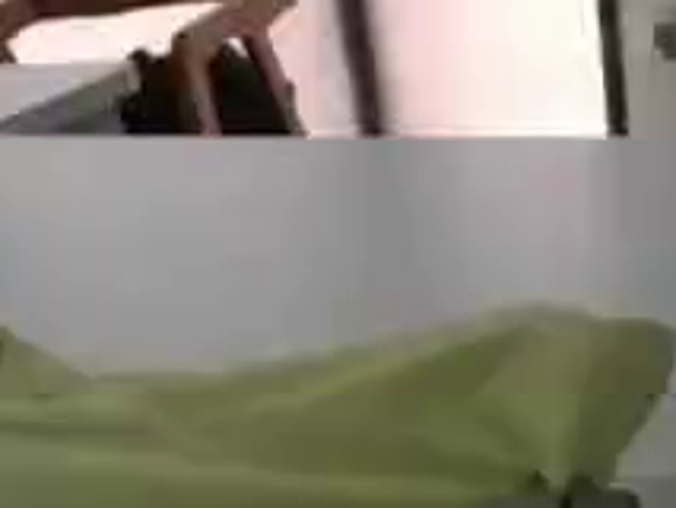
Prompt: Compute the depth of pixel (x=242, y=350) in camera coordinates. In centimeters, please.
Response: 40.1 cm

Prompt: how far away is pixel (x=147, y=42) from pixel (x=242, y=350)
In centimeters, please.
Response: 175.5 cm

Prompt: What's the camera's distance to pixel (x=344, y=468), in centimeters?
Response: 30.6 cm

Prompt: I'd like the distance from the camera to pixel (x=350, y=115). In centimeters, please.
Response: 200.1 cm

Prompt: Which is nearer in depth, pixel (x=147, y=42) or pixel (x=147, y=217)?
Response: pixel (x=147, y=217)

